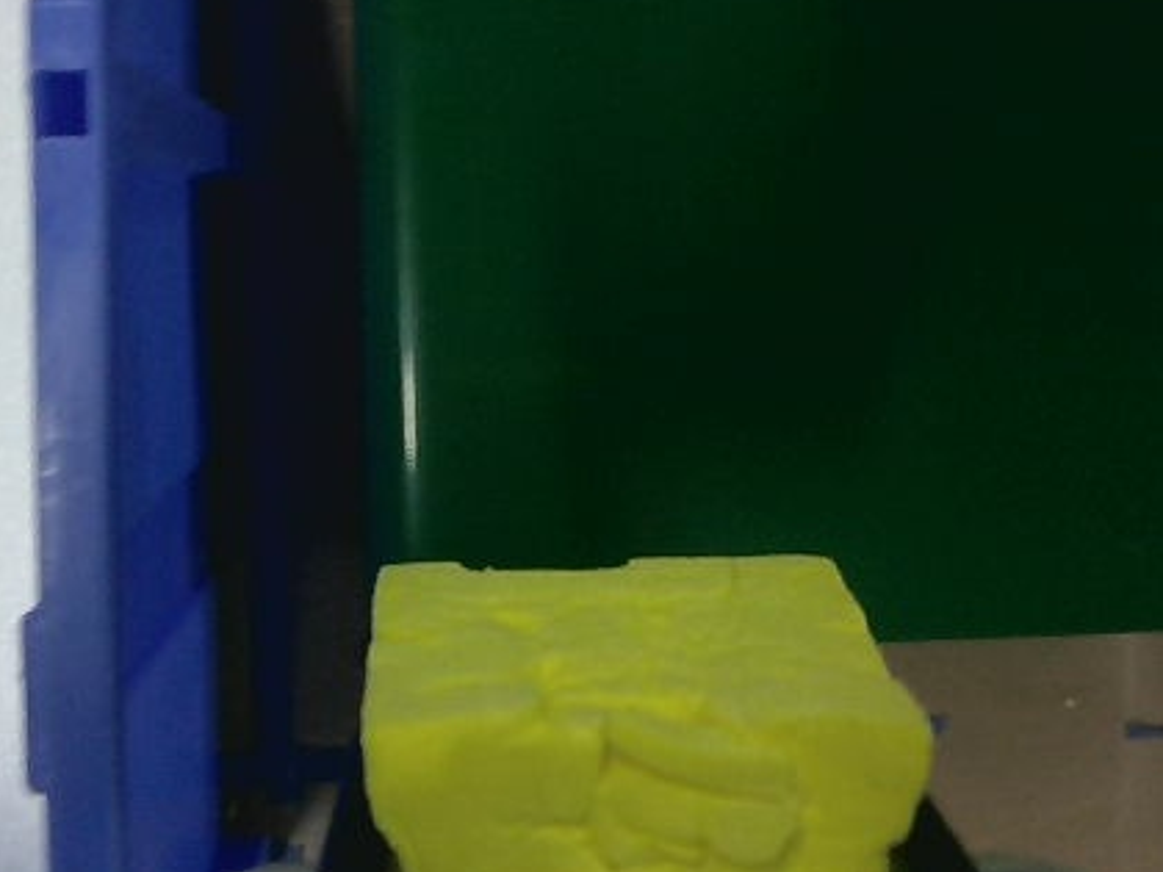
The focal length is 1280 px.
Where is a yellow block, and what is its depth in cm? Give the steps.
Location: (635, 770)
Endpoints: (364, 777), (929, 777)
Span in pixels = 929 - 364 = 565 px
Physical span: about 5.7 cm
Distance = focal length * physical span / span in pixels = 1280 * 5.7 / 565 = 12.9 cm
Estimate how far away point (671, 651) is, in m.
0.143
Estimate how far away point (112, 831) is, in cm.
21.3
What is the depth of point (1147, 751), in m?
0.356
